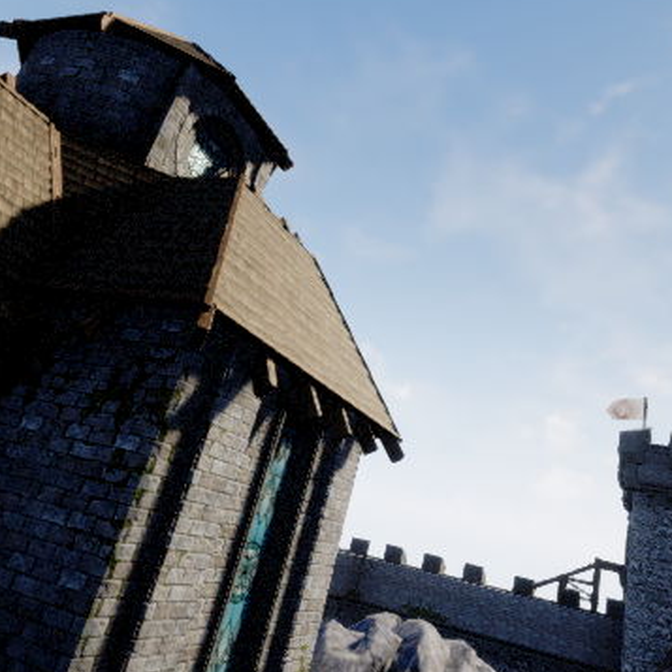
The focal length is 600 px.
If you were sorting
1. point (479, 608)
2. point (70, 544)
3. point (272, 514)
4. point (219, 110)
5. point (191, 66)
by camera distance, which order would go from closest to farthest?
point (70, 544) < point (272, 514) < point (191, 66) < point (219, 110) < point (479, 608)

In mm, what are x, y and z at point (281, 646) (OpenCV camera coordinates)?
(-792, 5020, 10489)

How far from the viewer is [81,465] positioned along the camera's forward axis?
7.78 meters

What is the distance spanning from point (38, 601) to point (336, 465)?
516cm

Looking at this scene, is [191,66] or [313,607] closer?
[313,607]

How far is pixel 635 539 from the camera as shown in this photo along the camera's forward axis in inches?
1283

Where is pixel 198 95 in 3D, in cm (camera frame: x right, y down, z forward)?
(-281, -510, 1279)

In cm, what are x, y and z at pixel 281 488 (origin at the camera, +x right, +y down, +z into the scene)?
(-82, 249, 1046)

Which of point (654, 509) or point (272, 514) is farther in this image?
point (654, 509)

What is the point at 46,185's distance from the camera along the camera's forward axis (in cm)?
996

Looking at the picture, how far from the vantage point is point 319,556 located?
11069mm

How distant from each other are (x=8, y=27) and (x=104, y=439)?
9801mm

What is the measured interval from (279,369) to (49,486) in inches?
131

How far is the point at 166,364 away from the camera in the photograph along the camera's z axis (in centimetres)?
786

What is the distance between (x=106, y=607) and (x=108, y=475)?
1.38 metres

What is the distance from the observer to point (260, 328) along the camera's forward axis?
8.44 metres

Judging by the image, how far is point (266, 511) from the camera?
33.2 ft

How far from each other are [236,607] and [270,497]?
1.60 metres

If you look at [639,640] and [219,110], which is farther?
[639,640]

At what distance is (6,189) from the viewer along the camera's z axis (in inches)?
358

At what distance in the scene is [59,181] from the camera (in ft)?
33.7

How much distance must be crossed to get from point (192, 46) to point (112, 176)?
606 cm

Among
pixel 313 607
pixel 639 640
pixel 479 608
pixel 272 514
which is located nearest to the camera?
pixel 272 514
